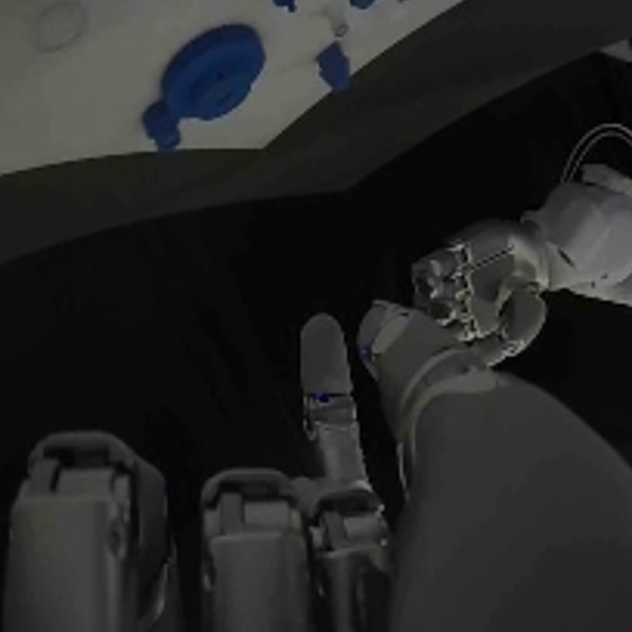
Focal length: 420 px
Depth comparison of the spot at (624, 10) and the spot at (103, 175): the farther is the spot at (624, 10).
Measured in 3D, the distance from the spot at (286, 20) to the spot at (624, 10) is 424 mm.
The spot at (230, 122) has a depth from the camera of 322 mm.
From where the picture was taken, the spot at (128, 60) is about 192 mm away.
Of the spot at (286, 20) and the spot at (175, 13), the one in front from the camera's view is the spot at (175, 13).
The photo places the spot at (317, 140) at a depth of 478 mm.
